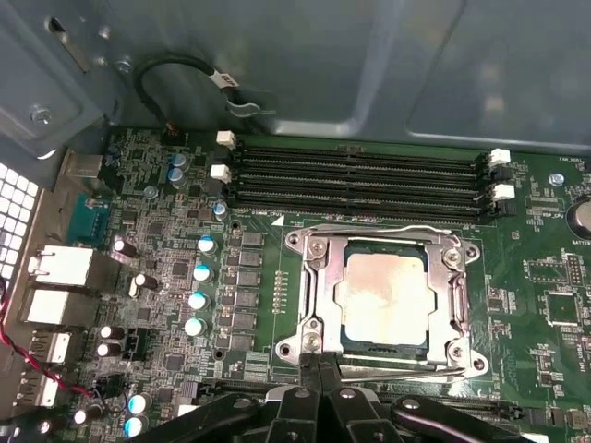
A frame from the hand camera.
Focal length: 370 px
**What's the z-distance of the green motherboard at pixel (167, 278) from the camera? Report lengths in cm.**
Roughly 18.9 cm from the viewpoint.

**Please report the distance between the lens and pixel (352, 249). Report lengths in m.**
Estimated at 0.190 m.

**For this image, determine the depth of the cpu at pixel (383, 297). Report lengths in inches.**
7.0 in or so.

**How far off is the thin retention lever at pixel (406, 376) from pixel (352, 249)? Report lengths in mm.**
approx 66 mm

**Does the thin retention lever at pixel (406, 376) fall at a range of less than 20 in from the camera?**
yes

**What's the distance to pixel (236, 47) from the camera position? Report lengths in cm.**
15.8 cm.

